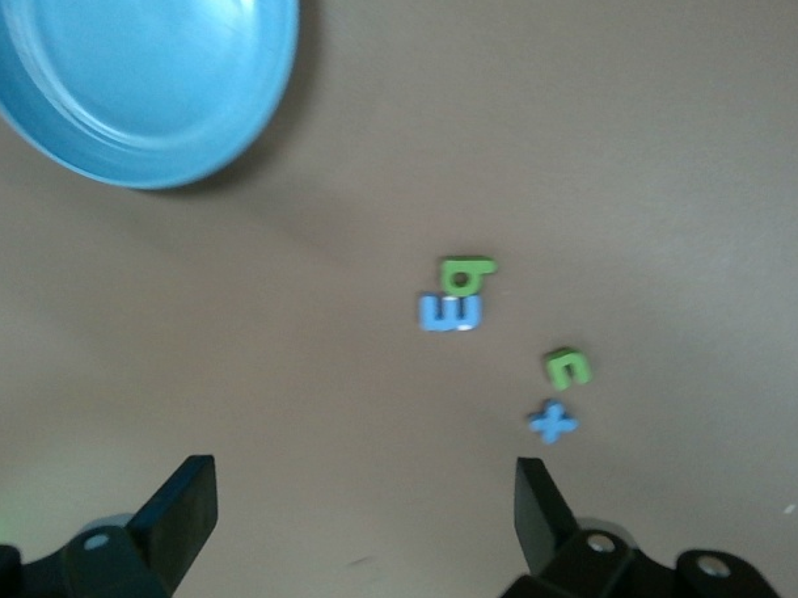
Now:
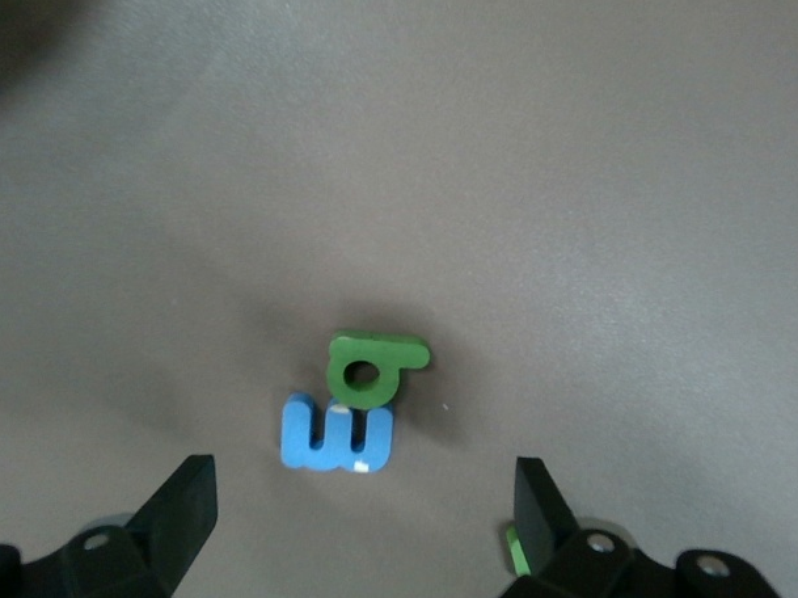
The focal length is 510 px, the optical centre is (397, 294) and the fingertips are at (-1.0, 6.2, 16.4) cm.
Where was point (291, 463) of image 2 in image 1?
[426, 329]
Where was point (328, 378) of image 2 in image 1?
[442, 283]
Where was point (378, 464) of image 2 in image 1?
[474, 325]
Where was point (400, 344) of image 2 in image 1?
[480, 261]
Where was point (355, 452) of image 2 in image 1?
[461, 320]
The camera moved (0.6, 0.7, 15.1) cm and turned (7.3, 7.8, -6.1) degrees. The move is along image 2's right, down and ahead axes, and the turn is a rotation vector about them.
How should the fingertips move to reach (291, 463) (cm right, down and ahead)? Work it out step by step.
Same point in image 1: (426, 329)
Lens distortion: small
Corrected for the turn = (426, 329) rotated by (-7.3, -7.8, 6.1) degrees = (349, 395)
Shift in y = 395 - 463 = -68 px
Pixels from centre = 395 - 294 = 101 px
Depth = (focal length × move down - pixels from centre × move ahead) / shift = (510 × 0.7 - 101 × 15.1) / (-68) = (357 - 1525.1) / (-68) = -1168.1 / (-68) = 17.2 cm
Right of the camera = (x - centre x) × depth / focal length = (291 - 397) × 17.2 / 510 = -3.6 cm
Down from the camera = (y - centre y) × depth / focal length = (463 - 294) × 17.2 / 510 = 5.7 cm
Offset = (right, down, depth) - fingertips = (-3.6, 5.7, 17.2) - (-1.0, 6.2, 16.4) = (-2.6, -0.5, 0.8) cm
Between the fingers? maybe
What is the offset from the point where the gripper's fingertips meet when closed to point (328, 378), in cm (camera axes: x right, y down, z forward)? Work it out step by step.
Same point in image 1: (442, 283)
Lens distortion: small
Corrected for the turn = (442, 283) rotated by (-7.3, -7.8, 6.1) degrees = (370, 349)
Shift in x = 370 - 328 = 42 px
Pixels from centre = 370 - 397 = -27 px
Depth = (focal length × move right - pixels from centre × move ahead) / shift = (510 × 0.6 - (-27) × 15.1) / 42 = (306 - (-407.7)) / 42 = 713.7 / 42 = 17.0 cm
Right of the camera = (x - centre x) × depth / focal length = (328 - 397) × 17.0 / 510 = -2.3 cm
Down from the camera = (y - centre y) × depth / focal length = (378 - 294) × 17.0 / 510 = 2.8 cm
Offset = (right, down, depth) - fingertips = (-2.3, 2.8, 17.0) - (-1.0, 6.2, 16.4) = (-1.3, -3.4, 0.6) cm
Between the fingers? no
